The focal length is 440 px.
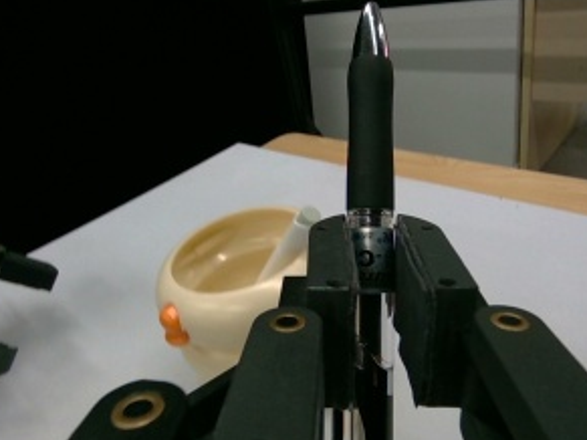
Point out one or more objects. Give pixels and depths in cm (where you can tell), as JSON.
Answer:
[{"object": "black pen", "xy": [372, 112]}, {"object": "cup", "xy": [228, 275], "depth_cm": 28.0}]

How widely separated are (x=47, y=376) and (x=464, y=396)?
1.154ft

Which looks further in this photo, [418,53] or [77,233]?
[418,53]

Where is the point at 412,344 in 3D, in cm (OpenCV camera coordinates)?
(2.3, 2.4, 8.2)

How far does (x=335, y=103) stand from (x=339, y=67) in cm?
14.1

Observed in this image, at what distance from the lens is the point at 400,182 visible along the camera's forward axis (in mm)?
462

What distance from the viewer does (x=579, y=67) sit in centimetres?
117.5

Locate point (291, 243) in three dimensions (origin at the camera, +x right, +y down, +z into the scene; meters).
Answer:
(0.000, 0.011, 0.218)

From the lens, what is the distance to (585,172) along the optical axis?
4.754 feet

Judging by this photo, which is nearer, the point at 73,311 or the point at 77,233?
the point at 73,311

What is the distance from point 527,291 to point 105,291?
359 millimetres

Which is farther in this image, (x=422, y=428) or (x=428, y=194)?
(x=428, y=194)

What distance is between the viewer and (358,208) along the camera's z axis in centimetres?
10.1

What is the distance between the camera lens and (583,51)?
3.774ft

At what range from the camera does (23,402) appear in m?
0.323

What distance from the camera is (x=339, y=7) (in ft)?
4.117

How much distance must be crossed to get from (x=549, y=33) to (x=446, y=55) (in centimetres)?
31.2

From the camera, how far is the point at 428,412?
23.7 cm
